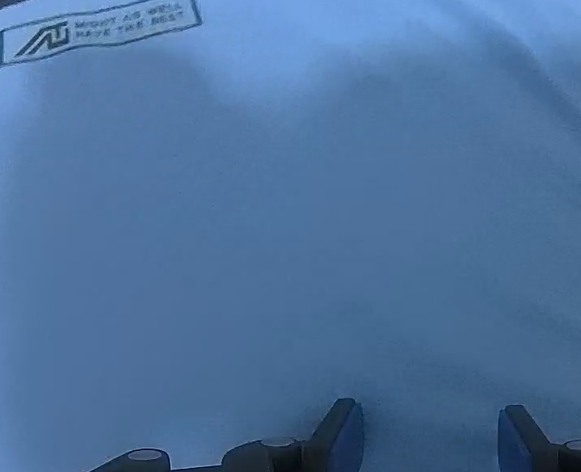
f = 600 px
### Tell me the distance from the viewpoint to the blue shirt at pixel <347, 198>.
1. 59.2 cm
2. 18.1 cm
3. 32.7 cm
2

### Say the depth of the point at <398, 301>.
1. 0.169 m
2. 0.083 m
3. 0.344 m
1

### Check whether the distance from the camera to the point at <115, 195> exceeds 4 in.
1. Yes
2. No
1

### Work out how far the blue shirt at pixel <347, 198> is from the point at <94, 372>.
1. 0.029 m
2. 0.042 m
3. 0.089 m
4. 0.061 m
3

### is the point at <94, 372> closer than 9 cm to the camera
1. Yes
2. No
2

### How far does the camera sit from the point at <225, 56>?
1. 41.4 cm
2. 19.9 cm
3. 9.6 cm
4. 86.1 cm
2

